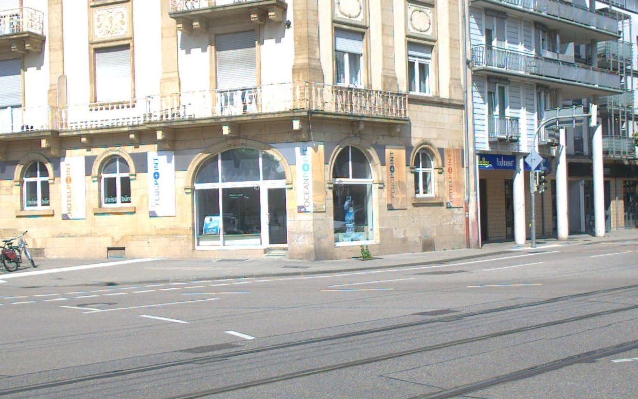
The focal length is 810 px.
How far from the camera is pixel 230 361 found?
27.8 ft

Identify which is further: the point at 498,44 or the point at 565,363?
the point at 498,44

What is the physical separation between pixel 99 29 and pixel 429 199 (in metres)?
13.8

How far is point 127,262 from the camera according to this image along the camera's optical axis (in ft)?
92.3

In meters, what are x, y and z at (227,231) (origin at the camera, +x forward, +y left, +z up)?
(32.94, 3.70, -1.25)

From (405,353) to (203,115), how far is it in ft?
68.6

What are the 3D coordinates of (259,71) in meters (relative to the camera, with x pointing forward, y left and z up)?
(27.67, 2.01, 4.17)

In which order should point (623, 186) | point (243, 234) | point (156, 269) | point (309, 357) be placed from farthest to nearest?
point (623, 186) > point (243, 234) > point (156, 269) > point (309, 357)

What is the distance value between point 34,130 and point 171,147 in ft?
19.8

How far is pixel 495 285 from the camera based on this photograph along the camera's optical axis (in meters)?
16.2

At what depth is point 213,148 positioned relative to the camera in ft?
92.7

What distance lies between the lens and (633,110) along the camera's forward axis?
5303 centimetres

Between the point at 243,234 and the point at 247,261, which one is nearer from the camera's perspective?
the point at 247,261

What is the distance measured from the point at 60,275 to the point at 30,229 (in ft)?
21.9

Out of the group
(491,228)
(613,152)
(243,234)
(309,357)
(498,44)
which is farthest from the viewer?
(613,152)

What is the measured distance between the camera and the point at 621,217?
51177 mm

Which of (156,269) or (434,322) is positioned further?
(156,269)

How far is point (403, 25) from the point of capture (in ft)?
99.8

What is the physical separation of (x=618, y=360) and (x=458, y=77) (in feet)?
84.5

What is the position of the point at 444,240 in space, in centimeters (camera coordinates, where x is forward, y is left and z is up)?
(3164, -491, -152)

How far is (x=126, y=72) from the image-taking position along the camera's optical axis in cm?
2991

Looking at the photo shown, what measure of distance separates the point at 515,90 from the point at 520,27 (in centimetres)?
280

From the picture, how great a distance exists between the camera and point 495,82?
34826 mm
